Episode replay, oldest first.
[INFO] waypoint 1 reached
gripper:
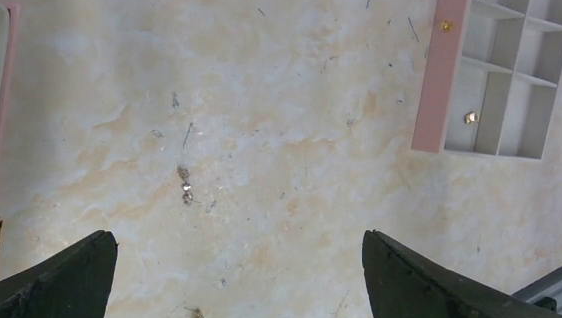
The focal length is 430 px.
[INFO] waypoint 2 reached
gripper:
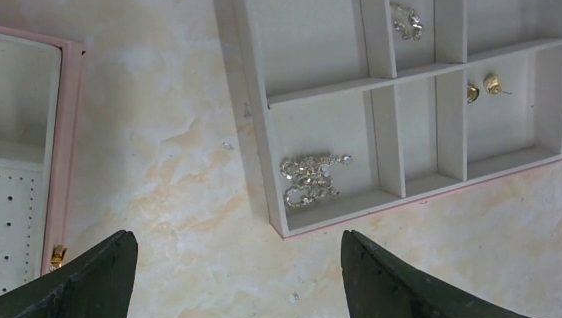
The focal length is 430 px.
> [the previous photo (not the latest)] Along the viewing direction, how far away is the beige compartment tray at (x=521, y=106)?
49.5 cm
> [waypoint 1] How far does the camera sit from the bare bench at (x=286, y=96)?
34.0 cm
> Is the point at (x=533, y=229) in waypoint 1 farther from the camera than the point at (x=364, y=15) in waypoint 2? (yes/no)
yes
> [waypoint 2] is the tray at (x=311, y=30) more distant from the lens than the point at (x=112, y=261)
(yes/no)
yes
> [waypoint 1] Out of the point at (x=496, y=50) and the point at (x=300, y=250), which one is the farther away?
the point at (x=496, y=50)
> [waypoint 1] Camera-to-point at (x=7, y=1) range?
23.3 cm
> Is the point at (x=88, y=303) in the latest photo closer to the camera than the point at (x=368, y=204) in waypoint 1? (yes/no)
yes
